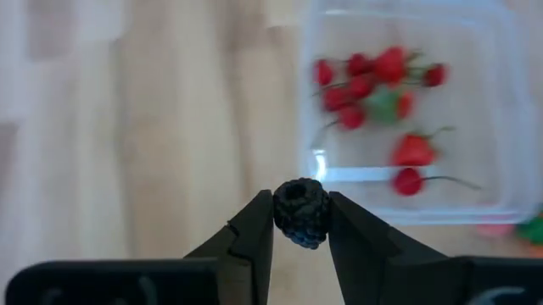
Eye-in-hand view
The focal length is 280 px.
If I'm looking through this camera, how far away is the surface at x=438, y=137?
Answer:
About 26.2 cm
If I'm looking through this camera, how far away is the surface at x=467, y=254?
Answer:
About 24.3 cm
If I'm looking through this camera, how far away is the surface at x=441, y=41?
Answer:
About 28.1 cm
